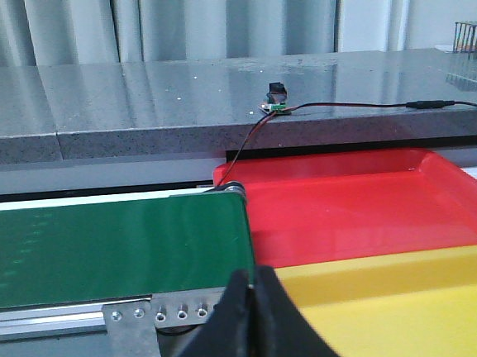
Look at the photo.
- the red tray seen at (358, 207) or the yellow tray seen at (401, 330) closer to end-of-arm tool: The yellow tray
